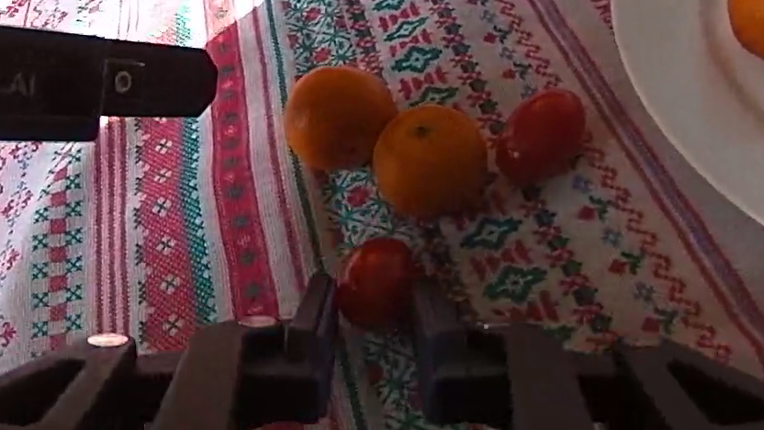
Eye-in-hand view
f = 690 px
Operator: Which side of the image should the red tomato at (541, 133) move toward to become horizontally centred?
Robot: Left
Operator: Is the red tomato at (541, 133) slimmer than 0.7 in?
Robot: Nope
